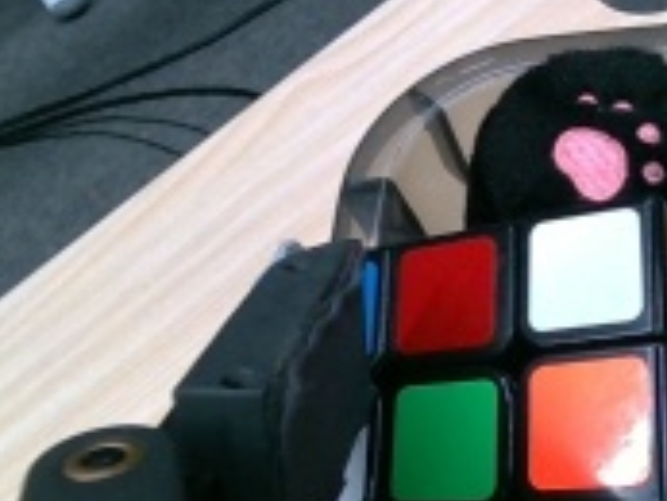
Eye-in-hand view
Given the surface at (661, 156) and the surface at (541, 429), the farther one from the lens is the surface at (661, 156).
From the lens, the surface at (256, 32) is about 56.2 in away.
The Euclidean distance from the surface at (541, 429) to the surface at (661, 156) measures 2.2 in.
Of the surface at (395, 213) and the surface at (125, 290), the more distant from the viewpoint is the surface at (125, 290).
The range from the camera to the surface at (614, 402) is 3.8 in.
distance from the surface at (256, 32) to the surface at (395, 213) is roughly 52.1 in
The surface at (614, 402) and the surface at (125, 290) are 10.6 in apart.
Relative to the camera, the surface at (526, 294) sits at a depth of 4.3 in.
